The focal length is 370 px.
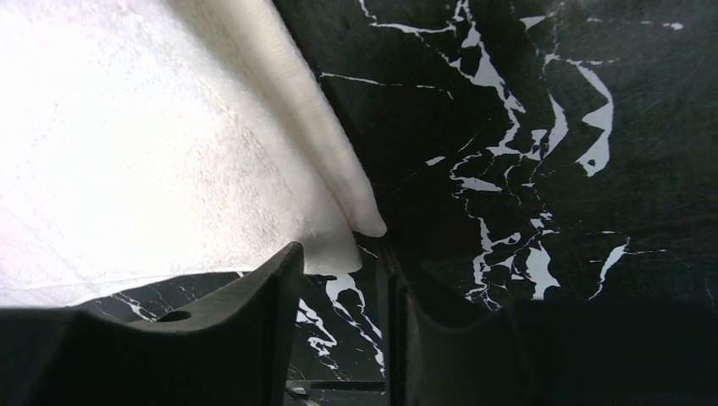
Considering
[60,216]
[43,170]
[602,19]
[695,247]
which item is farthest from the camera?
[60,216]

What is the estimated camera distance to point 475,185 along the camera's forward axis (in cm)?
12.0

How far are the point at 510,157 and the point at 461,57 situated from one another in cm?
3.4

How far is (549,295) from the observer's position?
0.146 metres

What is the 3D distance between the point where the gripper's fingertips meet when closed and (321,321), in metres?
0.076

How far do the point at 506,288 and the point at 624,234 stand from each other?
47 millimetres

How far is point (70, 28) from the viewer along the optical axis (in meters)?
0.110

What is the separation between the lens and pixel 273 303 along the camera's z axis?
0.334 ft

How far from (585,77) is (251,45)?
0.088 meters

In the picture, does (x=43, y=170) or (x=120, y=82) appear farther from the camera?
(x=43, y=170)

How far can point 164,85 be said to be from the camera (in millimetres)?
115

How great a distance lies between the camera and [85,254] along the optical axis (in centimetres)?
20.7

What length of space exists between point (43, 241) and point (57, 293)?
0.258ft

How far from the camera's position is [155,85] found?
0.380 feet

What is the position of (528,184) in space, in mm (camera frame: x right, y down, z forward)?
(53, -7, 114)

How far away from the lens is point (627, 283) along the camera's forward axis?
0.131 m

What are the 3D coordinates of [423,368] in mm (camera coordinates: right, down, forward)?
(12, 31, 71)

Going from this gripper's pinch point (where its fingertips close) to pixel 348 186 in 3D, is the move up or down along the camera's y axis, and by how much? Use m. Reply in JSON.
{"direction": "up", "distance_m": 0.024}

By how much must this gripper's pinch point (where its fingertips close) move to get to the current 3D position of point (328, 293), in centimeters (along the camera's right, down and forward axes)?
(-0.7, 2.6, 3.6)

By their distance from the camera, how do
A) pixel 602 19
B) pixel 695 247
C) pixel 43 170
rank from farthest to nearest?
pixel 43 170
pixel 695 247
pixel 602 19

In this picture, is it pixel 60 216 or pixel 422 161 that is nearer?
pixel 422 161

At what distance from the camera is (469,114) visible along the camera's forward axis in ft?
0.341

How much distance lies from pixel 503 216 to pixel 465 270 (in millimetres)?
33

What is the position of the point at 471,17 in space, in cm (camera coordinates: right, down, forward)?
(2.7, -4.6, 8.8)

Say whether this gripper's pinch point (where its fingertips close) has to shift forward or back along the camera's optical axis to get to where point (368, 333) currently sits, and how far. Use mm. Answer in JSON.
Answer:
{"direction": "forward", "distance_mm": 54}

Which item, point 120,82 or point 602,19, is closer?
point 602,19
